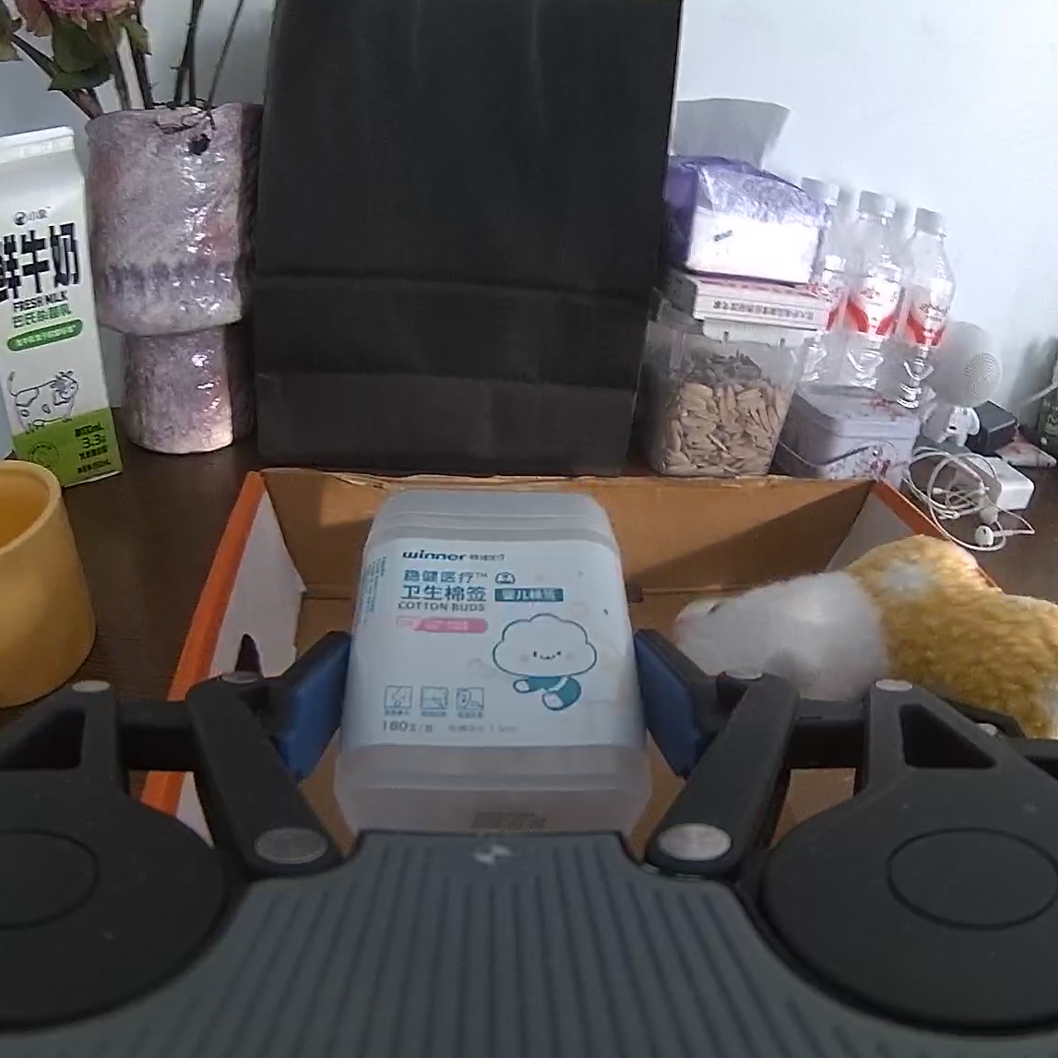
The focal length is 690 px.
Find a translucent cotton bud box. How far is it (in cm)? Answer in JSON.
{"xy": [489, 625], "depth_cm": 13.4}
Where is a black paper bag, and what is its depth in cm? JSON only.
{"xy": [463, 227], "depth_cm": 40.2}
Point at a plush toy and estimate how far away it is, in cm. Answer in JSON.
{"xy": [913, 625], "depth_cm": 16.9}
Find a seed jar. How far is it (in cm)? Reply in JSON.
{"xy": [721, 411], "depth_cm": 45.8}
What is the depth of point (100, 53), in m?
0.314
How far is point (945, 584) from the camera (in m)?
0.173
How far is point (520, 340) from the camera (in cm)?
43.5
